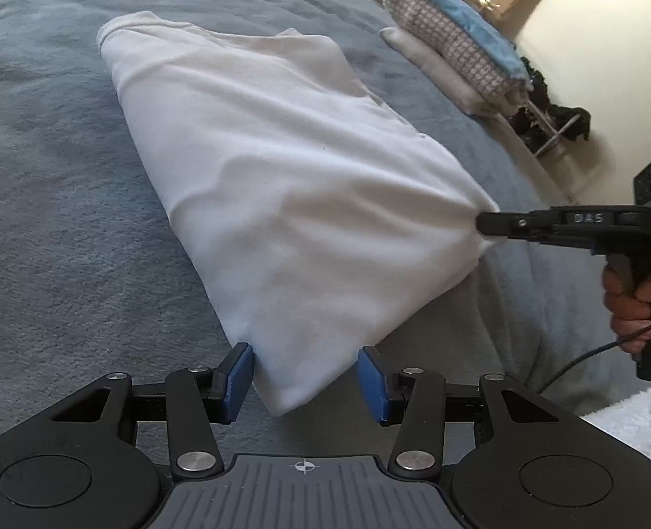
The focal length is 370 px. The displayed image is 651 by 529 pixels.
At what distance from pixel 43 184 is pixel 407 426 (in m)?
0.221

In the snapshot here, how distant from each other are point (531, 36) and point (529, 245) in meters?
1.533

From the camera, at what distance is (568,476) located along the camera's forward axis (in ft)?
0.168

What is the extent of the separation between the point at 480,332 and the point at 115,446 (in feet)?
0.972

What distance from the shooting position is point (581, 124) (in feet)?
3.938

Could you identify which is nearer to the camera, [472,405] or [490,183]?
[472,405]

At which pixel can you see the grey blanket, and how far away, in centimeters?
(18,188), 15.7 centimeters

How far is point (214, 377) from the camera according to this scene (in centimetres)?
10.1

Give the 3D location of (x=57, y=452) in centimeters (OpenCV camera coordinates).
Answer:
(-5.3, 3.8, 5.2)

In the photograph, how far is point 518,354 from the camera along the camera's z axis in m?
0.313

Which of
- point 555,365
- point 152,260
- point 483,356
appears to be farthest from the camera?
point 555,365

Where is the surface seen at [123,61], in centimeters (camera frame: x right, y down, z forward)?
(-12.2, -12.6, 17.9)

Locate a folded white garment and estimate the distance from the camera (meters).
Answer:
(284, 178), 0.178 meters

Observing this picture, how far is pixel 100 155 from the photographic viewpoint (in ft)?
0.647

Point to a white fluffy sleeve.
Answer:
(640,430)

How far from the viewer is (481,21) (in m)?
0.505

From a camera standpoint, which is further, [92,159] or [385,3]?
[385,3]

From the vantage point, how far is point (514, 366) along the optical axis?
30.4 centimetres

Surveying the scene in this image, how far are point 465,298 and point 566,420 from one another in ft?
0.806

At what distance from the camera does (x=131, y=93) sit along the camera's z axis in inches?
6.92
